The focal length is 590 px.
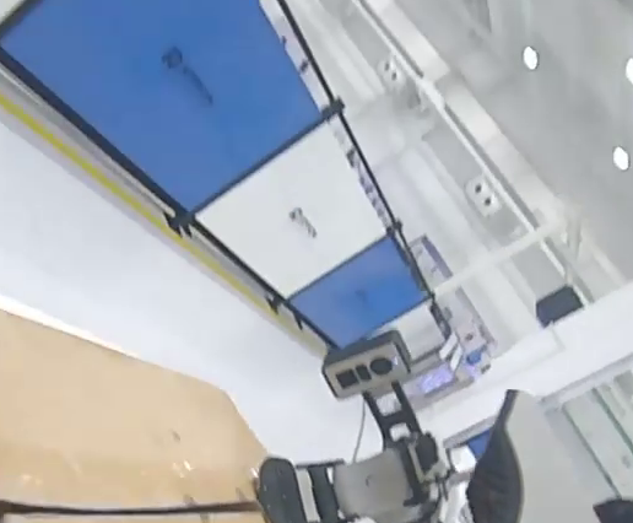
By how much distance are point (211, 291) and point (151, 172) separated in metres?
0.79

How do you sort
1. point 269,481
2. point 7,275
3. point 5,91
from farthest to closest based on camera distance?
1. point 5,91
2. point 7,275
3. point 269,481

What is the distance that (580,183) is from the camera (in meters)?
6.34

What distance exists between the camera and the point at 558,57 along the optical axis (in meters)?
6.45

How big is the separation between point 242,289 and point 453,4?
13.278 ft

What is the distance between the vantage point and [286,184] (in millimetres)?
3766

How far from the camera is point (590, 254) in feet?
20.14

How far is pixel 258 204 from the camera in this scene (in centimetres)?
379.5

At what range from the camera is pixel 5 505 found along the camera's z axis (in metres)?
0.21

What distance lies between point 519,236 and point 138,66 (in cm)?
453.4

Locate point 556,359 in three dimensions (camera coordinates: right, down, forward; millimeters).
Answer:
(2031, 846, 5309)

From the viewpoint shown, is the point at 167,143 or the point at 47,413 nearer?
the point at 47,413

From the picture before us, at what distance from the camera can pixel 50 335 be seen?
311 mm

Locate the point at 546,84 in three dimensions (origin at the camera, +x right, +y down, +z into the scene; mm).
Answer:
(2243, -1720, 6603)

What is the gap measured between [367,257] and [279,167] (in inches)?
54.47

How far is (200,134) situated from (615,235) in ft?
14.85

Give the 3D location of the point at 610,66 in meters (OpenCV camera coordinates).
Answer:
(2.582, -1.699, 5.992)

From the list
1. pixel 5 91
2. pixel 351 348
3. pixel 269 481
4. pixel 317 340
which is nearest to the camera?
pixel 269 481

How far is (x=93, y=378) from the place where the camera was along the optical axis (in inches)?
12.67

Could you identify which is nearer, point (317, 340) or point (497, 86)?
point (317, 340)

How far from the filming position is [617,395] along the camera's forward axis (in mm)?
6773

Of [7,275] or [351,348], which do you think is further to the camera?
[7,275]

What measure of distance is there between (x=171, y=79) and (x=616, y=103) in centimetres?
475.3
